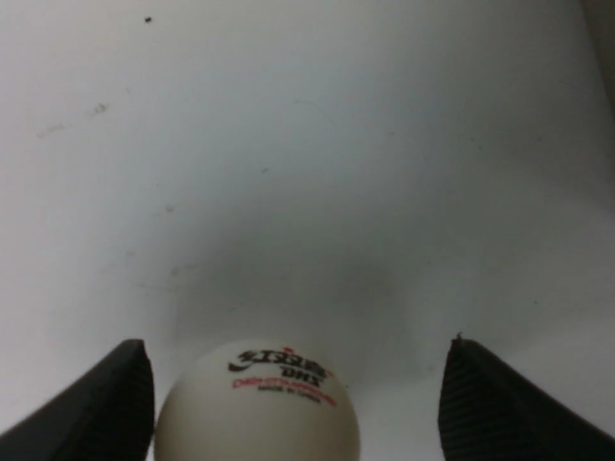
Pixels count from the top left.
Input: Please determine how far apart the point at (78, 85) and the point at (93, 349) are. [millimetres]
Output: 64
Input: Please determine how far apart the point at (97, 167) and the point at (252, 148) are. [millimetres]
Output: 38
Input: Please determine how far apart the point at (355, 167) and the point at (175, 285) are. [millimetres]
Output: 50
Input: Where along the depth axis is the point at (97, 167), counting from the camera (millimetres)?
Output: 138
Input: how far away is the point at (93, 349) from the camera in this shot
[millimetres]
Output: 135
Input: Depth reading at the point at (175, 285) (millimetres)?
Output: 135
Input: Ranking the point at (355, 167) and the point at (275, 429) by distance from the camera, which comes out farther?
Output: point at (355, 167)
